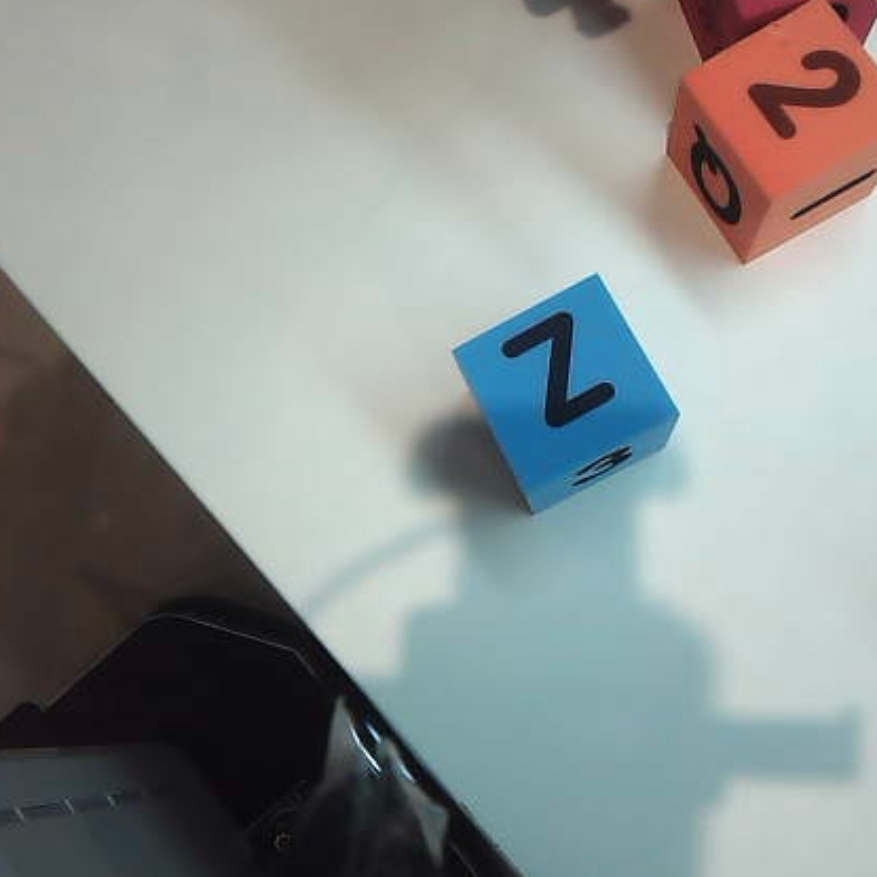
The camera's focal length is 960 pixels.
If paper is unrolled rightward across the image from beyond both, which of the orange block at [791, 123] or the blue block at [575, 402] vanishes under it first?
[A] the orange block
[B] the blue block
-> [B]
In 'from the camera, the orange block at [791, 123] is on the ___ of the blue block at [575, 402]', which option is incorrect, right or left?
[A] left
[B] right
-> [A]
